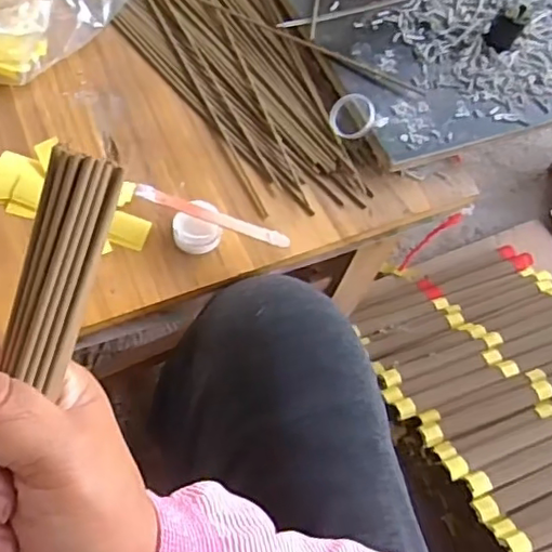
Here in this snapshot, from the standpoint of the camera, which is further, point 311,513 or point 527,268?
point 527,268

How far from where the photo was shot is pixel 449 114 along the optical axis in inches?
22.10

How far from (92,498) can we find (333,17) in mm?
512

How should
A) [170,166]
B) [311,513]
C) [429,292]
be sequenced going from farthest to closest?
[429,292] > [170,166] > [311,513]

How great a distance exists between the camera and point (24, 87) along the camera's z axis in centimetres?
52.9

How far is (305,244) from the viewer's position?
0.510 meters

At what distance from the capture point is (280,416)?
1.364ft

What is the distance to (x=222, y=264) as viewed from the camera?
48.9cm

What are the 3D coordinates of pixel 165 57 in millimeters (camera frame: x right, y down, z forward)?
(-102, -201, 565)

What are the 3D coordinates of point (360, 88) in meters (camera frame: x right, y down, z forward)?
(0.072, -0.164, 0.557)

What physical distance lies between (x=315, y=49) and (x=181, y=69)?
0.126 m

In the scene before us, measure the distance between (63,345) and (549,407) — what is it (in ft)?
2.258

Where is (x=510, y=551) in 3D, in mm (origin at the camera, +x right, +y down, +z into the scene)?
(217, 258, 666)

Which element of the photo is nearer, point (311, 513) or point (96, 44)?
point (311, 513)

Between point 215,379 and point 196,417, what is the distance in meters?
0.033

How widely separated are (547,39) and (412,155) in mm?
203

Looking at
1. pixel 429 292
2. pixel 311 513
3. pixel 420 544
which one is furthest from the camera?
pixel 429 292

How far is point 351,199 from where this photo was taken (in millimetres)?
532

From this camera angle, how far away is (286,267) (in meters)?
0.523

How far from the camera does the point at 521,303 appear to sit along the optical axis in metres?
0.926

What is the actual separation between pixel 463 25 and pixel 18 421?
566 millimetres

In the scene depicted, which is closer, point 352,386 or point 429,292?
point 352,386

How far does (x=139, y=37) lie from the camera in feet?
1.873
